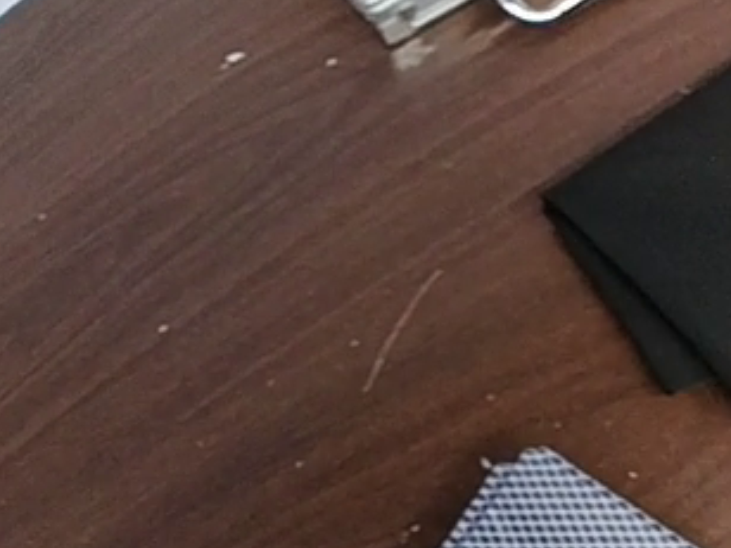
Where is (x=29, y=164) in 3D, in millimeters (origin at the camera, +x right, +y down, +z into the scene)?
(-184, -61, 411)

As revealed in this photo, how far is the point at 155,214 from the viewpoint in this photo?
0.36m

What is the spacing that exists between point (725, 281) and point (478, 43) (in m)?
0.16

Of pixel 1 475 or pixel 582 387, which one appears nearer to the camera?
pixel 582 387

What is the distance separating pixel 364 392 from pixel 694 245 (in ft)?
0.43

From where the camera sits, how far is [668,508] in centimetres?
24.6

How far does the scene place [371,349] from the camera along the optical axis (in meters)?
0.30

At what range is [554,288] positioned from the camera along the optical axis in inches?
11.41

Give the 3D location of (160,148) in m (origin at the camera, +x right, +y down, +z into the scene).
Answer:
(-0.101, -0.062, 0.382)

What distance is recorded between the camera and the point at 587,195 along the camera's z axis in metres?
0.28

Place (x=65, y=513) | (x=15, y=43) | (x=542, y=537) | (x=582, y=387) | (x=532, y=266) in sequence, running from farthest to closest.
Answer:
(x=15, y=43) → (x=65, y=513) → (x=532, y=266) → (x=582, y=387) → (x=542, y=537)

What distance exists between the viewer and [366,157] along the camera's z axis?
34.0 cm

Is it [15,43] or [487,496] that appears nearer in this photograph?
[487,496]

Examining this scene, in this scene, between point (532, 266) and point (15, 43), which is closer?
point (532, 266)

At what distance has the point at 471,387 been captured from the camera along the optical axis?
28.5 cm

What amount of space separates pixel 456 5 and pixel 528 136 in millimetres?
82

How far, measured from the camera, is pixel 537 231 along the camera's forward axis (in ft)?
0.99

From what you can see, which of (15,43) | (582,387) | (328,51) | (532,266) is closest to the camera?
(582,387)

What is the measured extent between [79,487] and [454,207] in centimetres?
19.8

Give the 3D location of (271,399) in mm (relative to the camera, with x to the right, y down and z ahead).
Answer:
(-37, 49, 309)

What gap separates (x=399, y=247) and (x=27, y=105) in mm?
258

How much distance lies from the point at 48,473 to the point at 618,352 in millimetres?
247

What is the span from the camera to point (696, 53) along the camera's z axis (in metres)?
0.31
